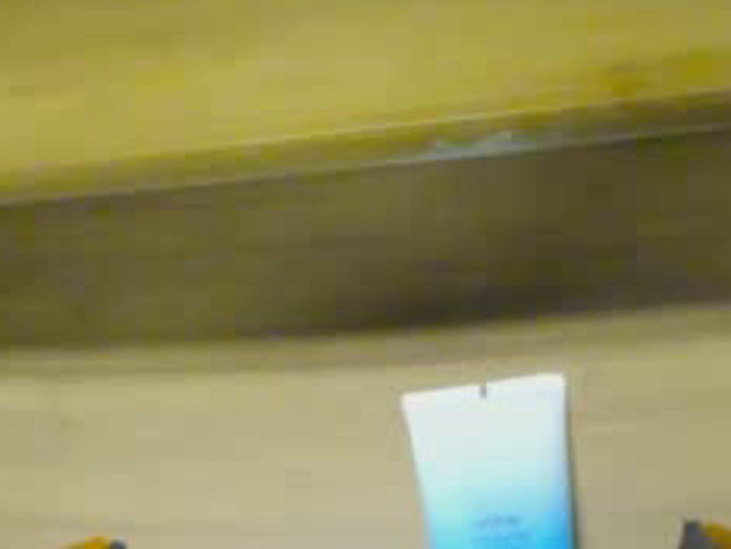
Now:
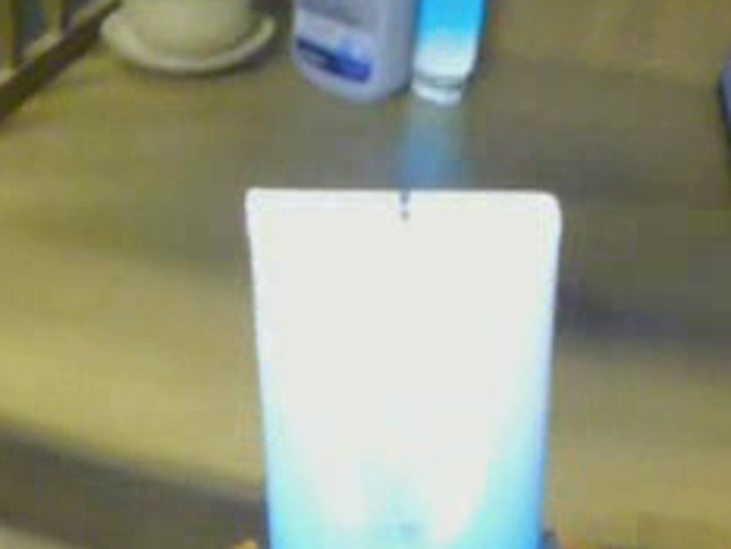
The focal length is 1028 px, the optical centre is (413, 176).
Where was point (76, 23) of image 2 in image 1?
out of view
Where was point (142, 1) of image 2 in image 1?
out of view
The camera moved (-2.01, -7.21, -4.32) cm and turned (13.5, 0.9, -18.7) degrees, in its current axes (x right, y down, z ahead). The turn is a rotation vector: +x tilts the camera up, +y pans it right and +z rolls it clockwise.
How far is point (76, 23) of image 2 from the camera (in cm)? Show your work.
In image 1: out of view, so can't triangulate
Estimated depth ~ 50.9 cm
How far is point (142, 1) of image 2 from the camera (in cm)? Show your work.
In image 1: out of view, so can't triangulate
Estimated depth ~ 47.0 cm
